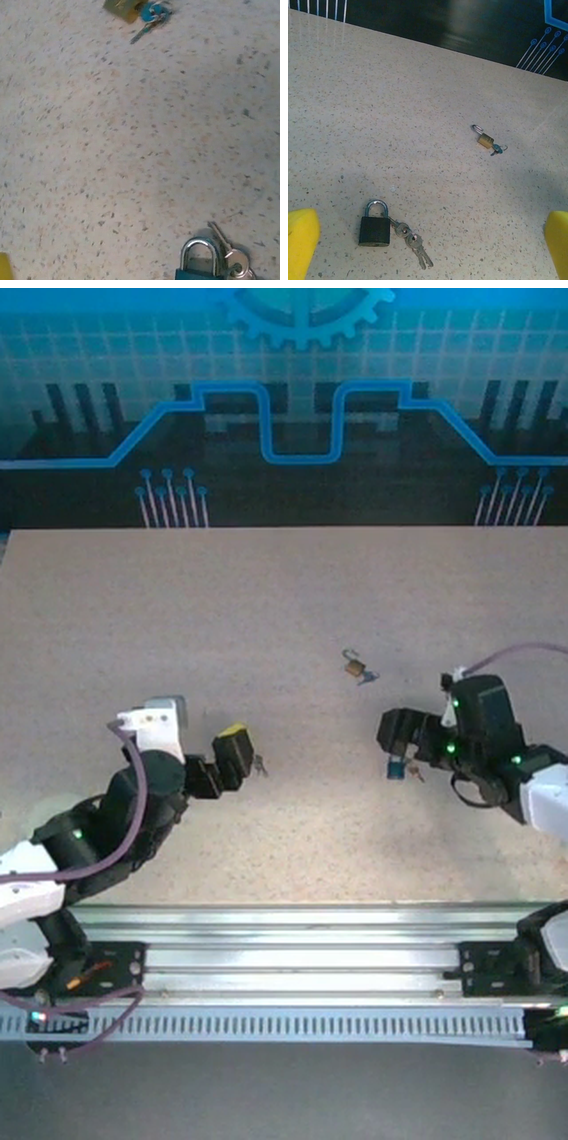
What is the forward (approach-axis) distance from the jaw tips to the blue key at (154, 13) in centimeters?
About 15.9 centimetres.
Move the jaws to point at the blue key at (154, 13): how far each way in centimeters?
0.7 centimetres to the left / 5.9 centimetres up.
